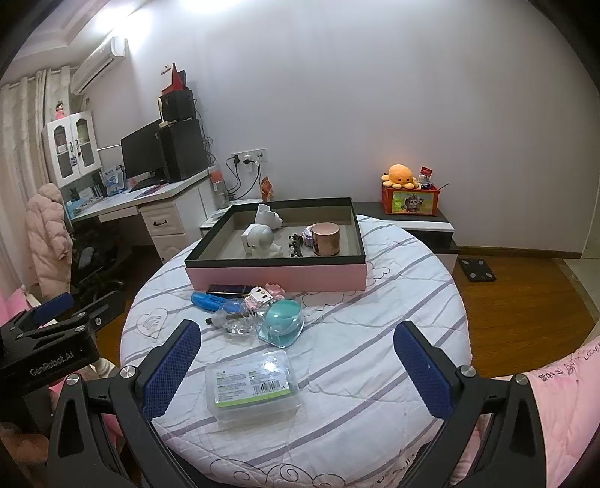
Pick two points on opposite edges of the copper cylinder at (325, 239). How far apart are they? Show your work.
True span: about 4.3 cm
Endpoints: (313, 239), (339, 239)
Span in the image = 339 - 313 = 26 px
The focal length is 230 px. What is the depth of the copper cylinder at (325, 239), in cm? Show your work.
Depth = focal length * true span / span in the image = 230 * 4.3 / 26 = 38.0 cm
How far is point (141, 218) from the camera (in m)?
1.944
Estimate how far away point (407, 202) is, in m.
1.184
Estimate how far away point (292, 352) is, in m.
0.253
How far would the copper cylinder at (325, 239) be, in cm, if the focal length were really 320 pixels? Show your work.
Depth = focal length * true span / span in the image = 320 * 4.3 / 26 = 52.9 cm
